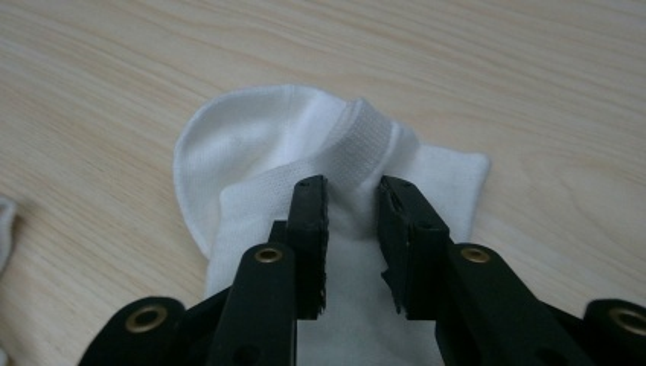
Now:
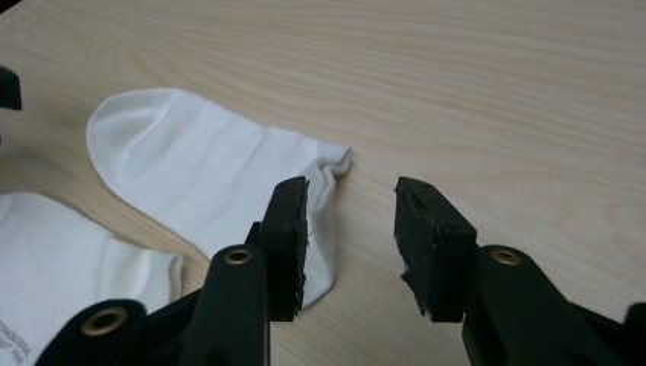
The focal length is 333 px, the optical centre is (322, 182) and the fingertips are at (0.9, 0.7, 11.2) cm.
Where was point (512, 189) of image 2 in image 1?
[429, 132]
